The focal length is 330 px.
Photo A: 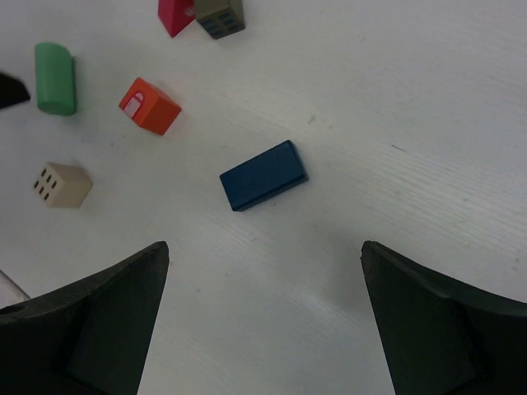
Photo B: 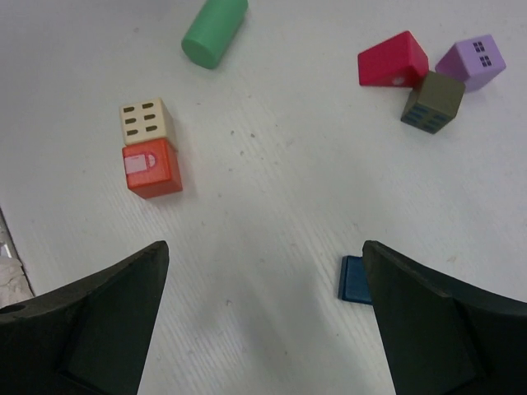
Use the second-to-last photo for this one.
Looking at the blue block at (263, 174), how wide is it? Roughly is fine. I'd say 31 millimetres.
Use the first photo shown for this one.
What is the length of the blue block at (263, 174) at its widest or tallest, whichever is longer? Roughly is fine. close to 59 millimetres
